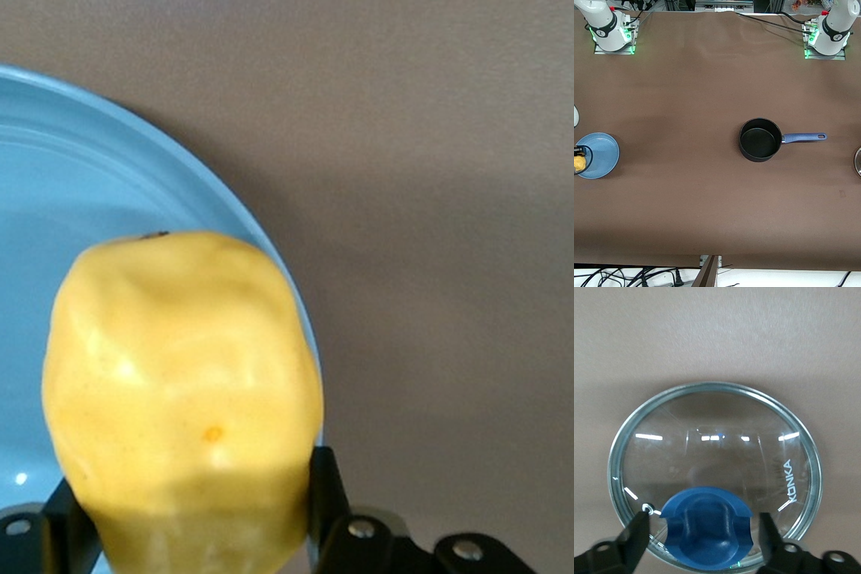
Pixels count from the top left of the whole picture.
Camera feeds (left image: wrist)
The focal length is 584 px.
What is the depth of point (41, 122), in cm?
15.8
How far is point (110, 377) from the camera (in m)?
0.118
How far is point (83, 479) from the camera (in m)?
0.125
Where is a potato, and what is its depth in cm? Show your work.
Location: (180, 397)
Opposite edges: (59, 459), (320, 379)
Size in pixels = √((320 - 59)² + (459 - 379)²) = 273 px
Actual size ≈ 6.1 cm
Distance = focal length × actual size / size in pixels = 584 × 6.1 / 273 = 13.0 cm
